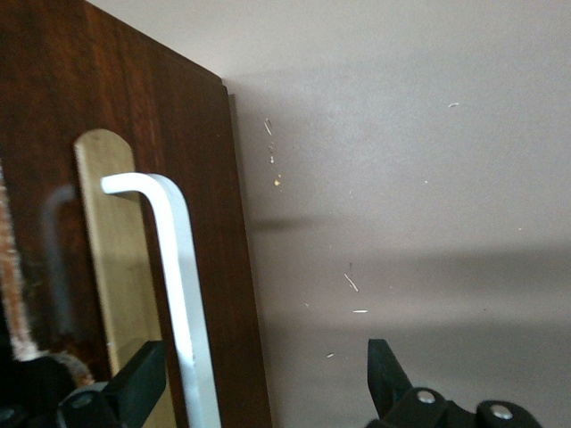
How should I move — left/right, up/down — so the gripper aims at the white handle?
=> Left: 4.0 cm, up: 7.2 cm.
